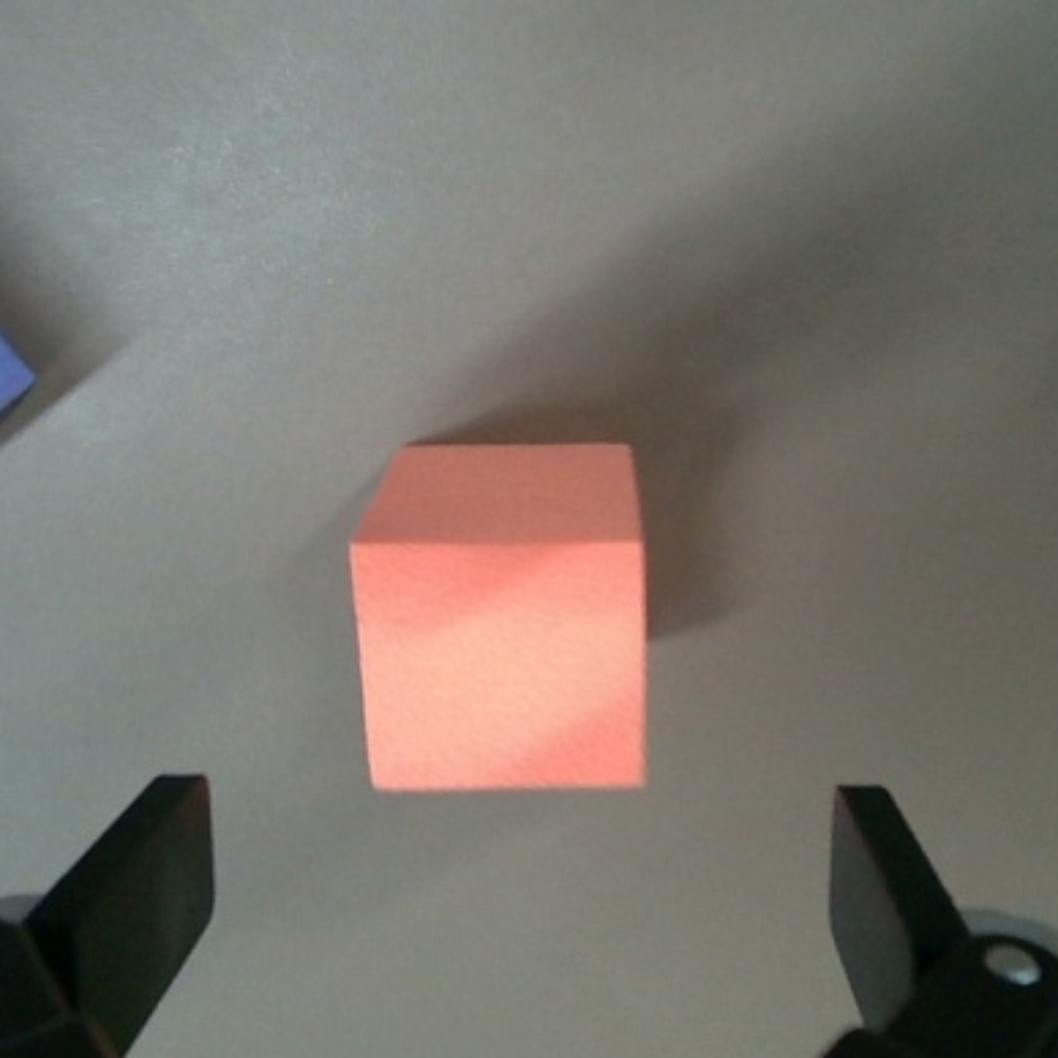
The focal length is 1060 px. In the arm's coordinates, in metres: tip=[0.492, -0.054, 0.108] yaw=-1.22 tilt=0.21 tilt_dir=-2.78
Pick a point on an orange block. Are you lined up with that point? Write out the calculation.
Orange block: pixel (500, 579)
Spot straight below the gripper: (537, 665)
Offset right in the picture: about -0.006 m
Offset up in the picture: about 0.020 m
Picture right, in the arm's axes = (cos(yaw), sin(yaw)) = (cos(-1.22), sin(-1.22)) = (0.344, -0.939)
Picture up, in the arm's axes = (-sin(yaw), cos(yaw)) = (0.939, 0.344)
Move = offset right * picture right + offset up * picture up = -0.006 * (0.344, -0.939) + 0.020 * (0.939, 0.344) = (0.017, 0.013) m
Target = tip + move = (0.492, -0.054) + (0.017, 0.013) = (0.509, -0.041) m
Distance to move = sqrt(0.017^2 + 0.013^2) = 0.021 m
Lined up (within 0.02 m)? 0.021 >= 0.02, so no
